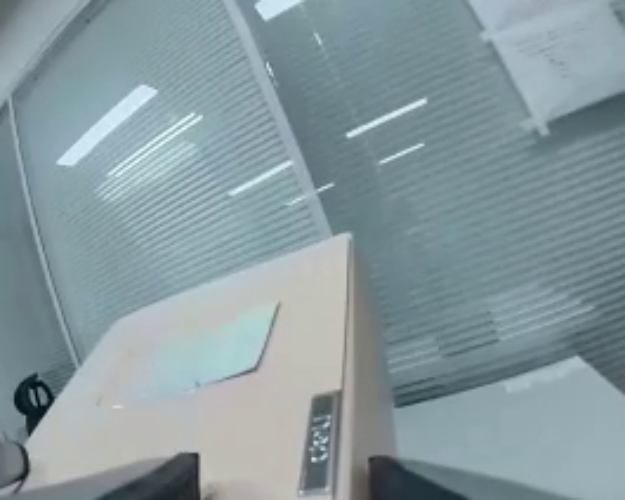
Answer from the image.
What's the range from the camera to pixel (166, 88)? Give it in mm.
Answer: 975 millimeters
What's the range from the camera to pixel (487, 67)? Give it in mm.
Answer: 722 millimeters
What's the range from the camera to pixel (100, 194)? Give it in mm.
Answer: 1074 millimeters
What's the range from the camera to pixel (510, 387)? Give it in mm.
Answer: 669 millimeters
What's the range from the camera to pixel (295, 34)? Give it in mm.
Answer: 851 millimeters
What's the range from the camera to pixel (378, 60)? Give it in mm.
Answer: 795 millimeters
